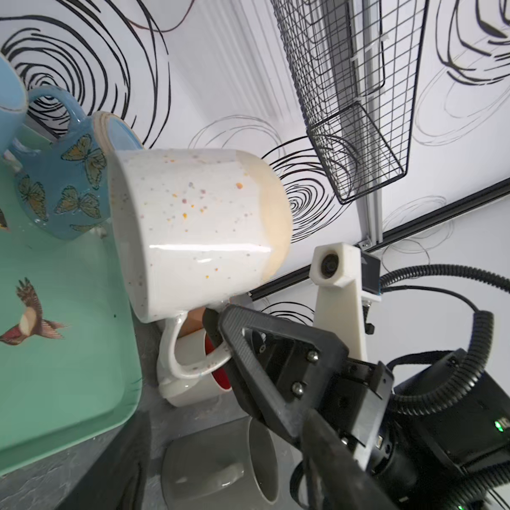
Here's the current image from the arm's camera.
Reading the photo row by row from the top, which of the handle near x=169, y=359 or the butterfly mug near x=61, y=194 would you reach first?
Answer:
the butterfly mug
Suppose the butterfly mug near x=61, y=194 moved straight down the image without any sideways drift. Would it end up in the left half of the frame?
Answer:
yes
If the handle near x=169, y=359 were pushed straight away from the butterfly mug near x=61, y=194, which way would it move from the camera's view, right or left?
Answer:
right
